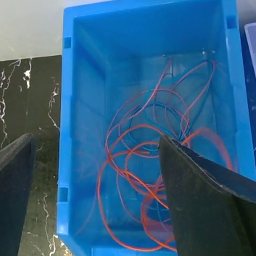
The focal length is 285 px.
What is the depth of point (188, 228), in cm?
10.2
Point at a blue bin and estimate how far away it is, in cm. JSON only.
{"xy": [83, 144], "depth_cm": 26.7}
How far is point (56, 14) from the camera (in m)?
0.29
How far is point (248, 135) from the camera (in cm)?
20.5
